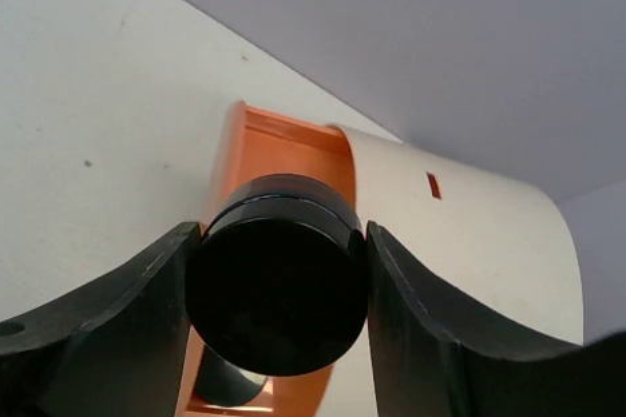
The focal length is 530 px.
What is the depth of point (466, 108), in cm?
53.5
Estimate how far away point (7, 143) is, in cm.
48.2
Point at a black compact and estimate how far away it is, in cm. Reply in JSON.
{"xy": [276, 294], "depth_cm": 13.5}
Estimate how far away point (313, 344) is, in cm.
13.7
